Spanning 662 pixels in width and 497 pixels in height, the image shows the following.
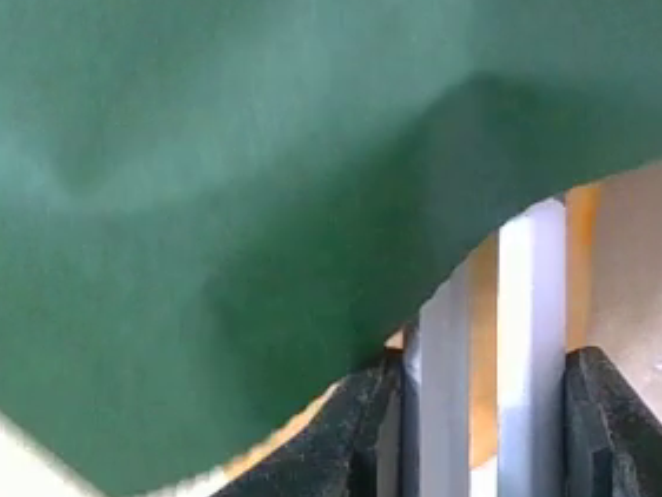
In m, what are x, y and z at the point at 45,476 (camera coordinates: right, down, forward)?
(-0.076, 0.063, 0.294)

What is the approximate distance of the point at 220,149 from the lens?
110 millimetres

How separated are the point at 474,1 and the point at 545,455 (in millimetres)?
54

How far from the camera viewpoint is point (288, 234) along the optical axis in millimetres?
109

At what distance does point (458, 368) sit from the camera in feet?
0.406

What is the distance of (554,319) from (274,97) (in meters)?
0.044

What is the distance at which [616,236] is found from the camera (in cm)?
20.2

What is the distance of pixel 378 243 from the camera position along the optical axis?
11.1 centimetres

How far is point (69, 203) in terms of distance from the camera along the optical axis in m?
0.112

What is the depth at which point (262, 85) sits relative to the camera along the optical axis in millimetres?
110

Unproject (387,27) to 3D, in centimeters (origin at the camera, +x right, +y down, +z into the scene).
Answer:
(0.6, -2.3, 10.8)

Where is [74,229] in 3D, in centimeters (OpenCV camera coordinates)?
(-2.6, -0.2, 11.2)

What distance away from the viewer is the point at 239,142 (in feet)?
0.360

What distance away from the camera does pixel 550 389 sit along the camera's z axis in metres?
0.122
